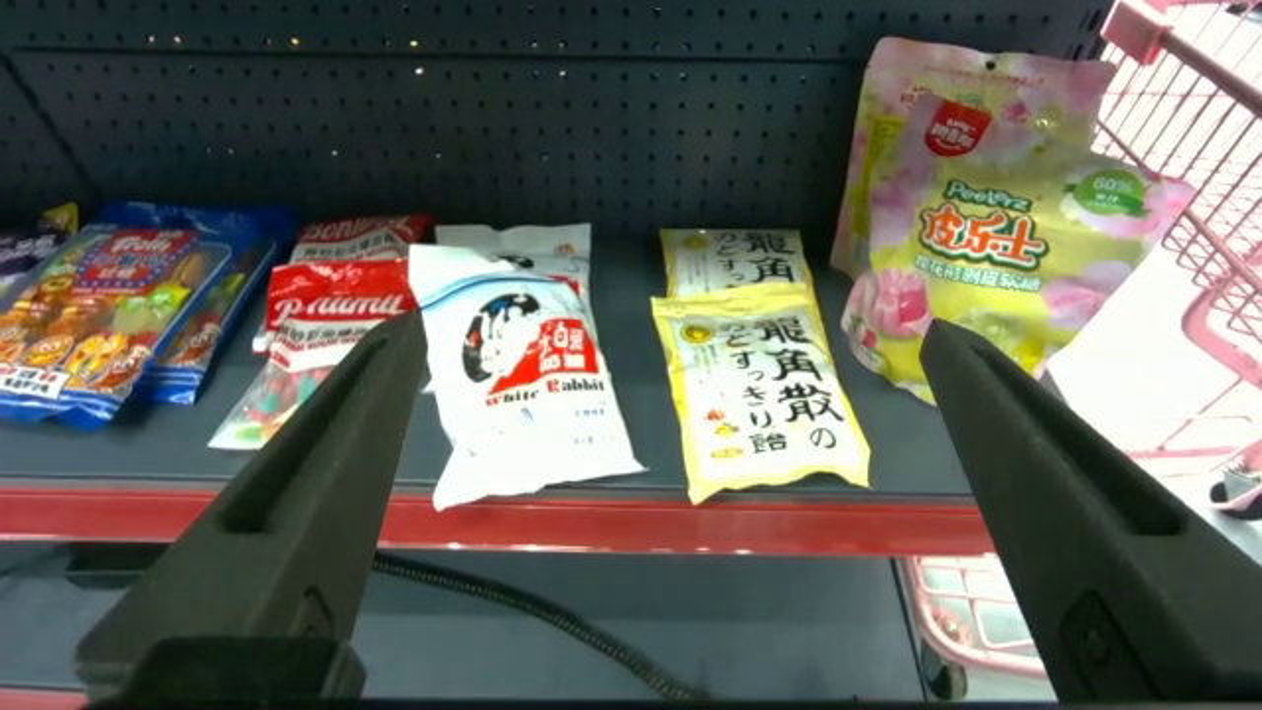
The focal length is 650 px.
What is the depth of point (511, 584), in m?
0.722
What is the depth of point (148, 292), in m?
0.490
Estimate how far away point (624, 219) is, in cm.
57.3
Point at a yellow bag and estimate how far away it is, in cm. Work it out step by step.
Pixel: (770, 425)
Endpoints: (678, 408), (836, 377)
Span in pixels = √((836 − 678)² + (408 − 377)²) = 161 px
Physical span ≈ 11.3 cm
Distance = focal length × physical span / span in pixels = 650 × 11.3 / 161 = 45.6 cm
